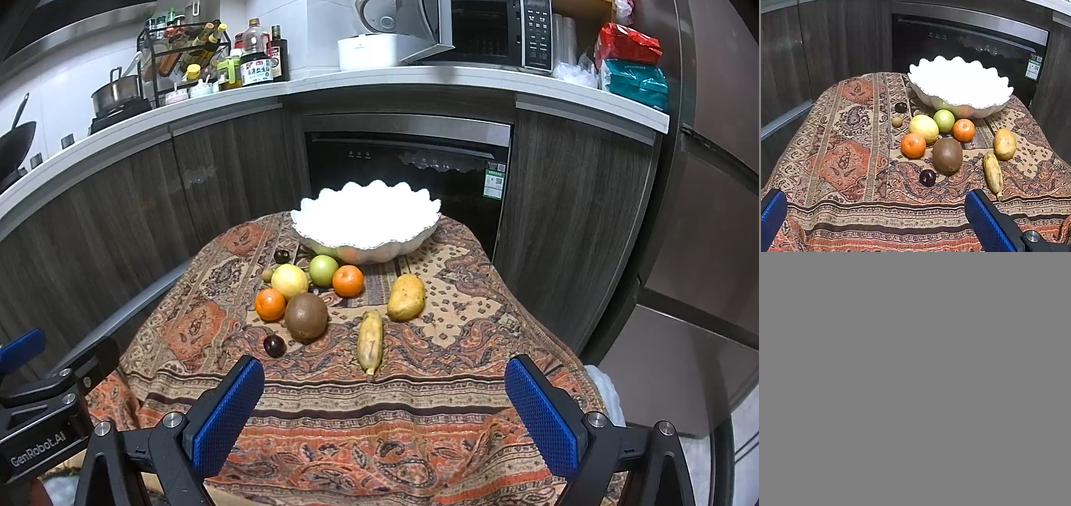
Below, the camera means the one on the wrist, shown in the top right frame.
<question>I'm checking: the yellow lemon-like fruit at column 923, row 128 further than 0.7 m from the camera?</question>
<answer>No.</answer>
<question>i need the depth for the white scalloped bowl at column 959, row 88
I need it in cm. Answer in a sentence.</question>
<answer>In this image, the depth of the white scalloped bowl at column 959, row 88 is roughly 62.9 cm.</answer>
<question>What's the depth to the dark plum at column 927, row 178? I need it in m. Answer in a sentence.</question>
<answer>The dark plum at column 927, row 178 sits 0.348 m from the camera.</answer>
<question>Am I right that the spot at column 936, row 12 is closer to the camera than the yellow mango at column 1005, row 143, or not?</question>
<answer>No.</answer>
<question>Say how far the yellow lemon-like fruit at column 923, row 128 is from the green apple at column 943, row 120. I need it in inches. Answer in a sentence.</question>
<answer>The green apple at column 943, row 120 lies at a distance from the yellow lemon-like fruit at column 923, row 128 of about 2.4 in.</answer>
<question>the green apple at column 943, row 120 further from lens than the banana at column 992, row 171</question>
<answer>Yes.</answer>
